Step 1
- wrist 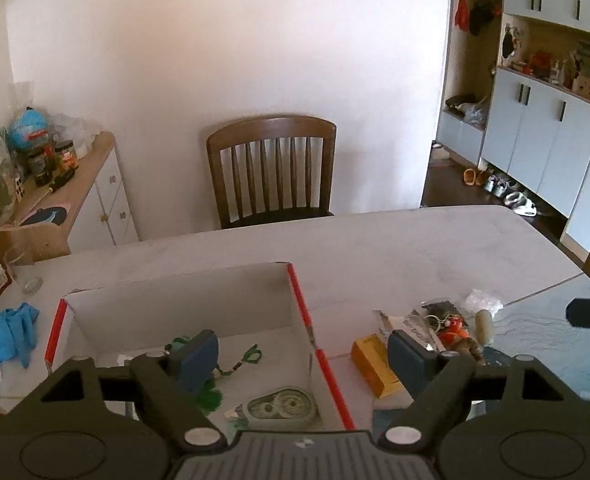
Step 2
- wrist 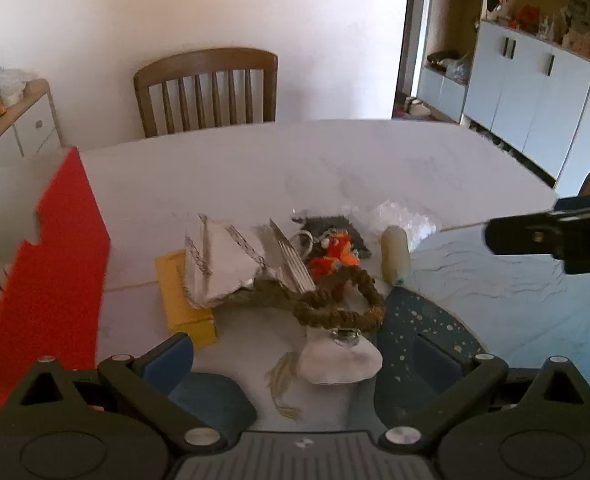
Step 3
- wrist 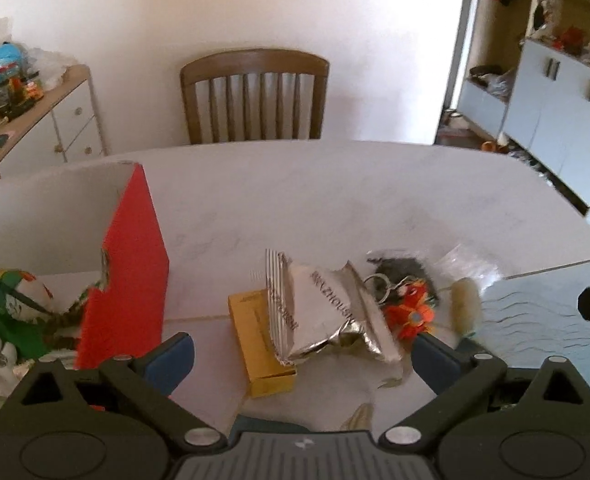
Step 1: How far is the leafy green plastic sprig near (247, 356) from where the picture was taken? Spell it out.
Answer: Fifteen inches
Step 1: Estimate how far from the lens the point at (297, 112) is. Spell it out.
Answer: Forty-seven inches
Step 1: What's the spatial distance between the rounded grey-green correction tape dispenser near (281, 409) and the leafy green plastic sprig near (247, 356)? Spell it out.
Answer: Four inches
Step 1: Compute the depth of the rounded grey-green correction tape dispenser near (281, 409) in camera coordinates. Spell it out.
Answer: Twelve inches
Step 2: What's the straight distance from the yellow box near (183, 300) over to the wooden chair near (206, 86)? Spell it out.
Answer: Thirty-eight inches
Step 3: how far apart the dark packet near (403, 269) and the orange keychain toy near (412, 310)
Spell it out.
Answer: Two inches
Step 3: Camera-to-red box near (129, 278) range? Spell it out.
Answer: Eight inches
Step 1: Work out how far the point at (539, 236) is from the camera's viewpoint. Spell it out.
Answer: Twenty-four inches
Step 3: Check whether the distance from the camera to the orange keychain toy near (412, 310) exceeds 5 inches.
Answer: Yes
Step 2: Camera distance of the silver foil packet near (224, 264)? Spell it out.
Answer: Nine inches
